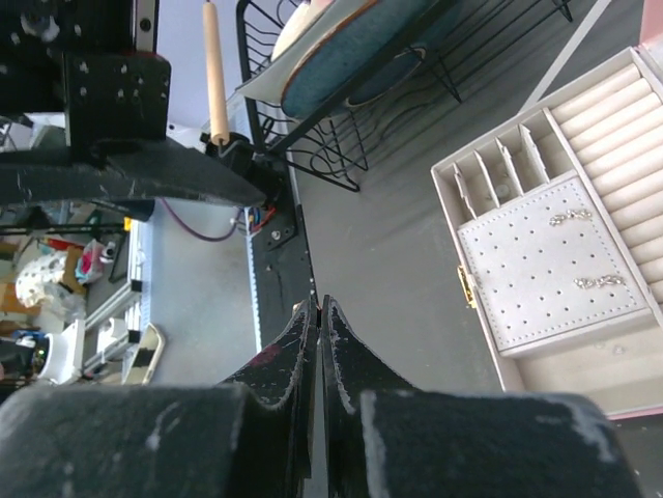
From the lens, the point at (208, 359) is about 68.2 cm away.
The range from the camera to the point at (223, 265) is 72.2 cm.
In this image, the depth of the point at (208, 23) is roughly 51.7 cm.
